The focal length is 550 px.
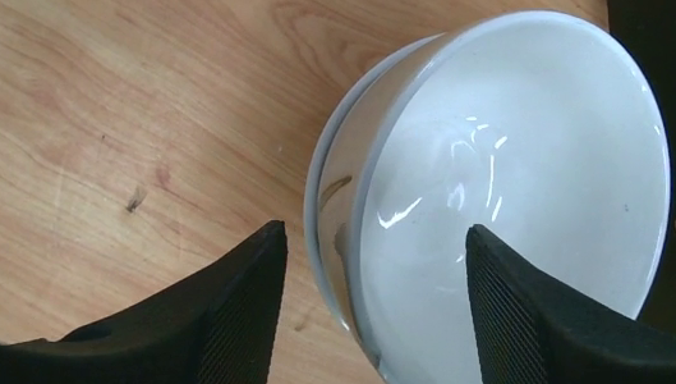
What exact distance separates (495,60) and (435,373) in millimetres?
94

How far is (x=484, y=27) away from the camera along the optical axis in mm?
131

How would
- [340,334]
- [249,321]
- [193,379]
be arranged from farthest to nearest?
[340,334], [249,321], [193,379]

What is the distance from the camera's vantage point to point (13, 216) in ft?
0.692

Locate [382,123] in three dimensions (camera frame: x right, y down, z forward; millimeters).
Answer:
(10, -16, 125)

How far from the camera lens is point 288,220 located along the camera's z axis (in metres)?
0.230

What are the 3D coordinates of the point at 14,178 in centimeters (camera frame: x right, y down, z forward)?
(-11.8, -0.5, 20.9)

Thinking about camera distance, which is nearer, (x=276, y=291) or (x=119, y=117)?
(x=276, y=291)

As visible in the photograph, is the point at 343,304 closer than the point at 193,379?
No

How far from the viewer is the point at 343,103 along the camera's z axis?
16.4 centimetres

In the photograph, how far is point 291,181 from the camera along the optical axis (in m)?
0.228

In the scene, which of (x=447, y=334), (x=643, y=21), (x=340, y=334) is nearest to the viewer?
(x=447, y=334)

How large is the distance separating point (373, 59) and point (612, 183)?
106 millimetres

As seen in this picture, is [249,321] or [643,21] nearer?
[249,321]

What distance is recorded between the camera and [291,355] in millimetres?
237

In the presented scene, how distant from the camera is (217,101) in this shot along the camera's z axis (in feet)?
0.719

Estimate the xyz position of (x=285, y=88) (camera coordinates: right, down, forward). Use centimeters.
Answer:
(-2.1, -4.2, 22.3)

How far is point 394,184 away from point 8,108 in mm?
143

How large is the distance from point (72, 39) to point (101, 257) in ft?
0.271

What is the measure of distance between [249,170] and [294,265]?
4.3 centimetres

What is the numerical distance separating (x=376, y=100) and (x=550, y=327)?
2.98 inches

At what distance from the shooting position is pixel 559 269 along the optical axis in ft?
0.622

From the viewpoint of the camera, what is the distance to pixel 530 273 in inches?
4.10
